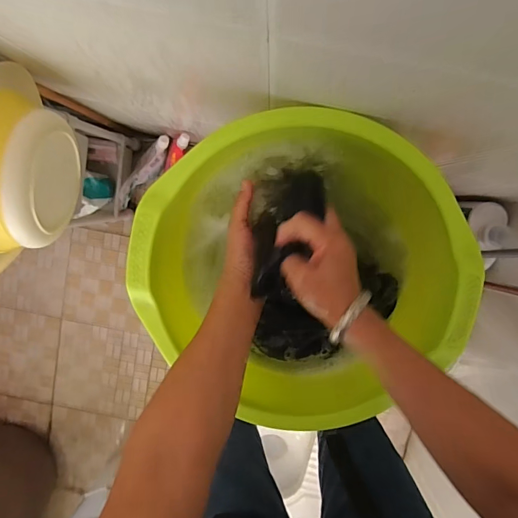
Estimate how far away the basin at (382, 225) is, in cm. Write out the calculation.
Edge pixels: (125, 267), (484, 267)
Physical size: about 49.9 cm
Apparent size = 484 - 125 = 359 px
Focal length: about 390 px
Distance from the camera = focal length * physical size / apparent size = 390 * 49.9 / 359 = 54.2 cm
